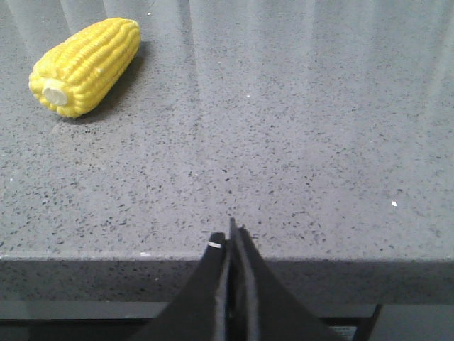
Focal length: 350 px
Prompt: Fingertips: closer than 30cm to the corn?
a) No
b) Yes
Response: b

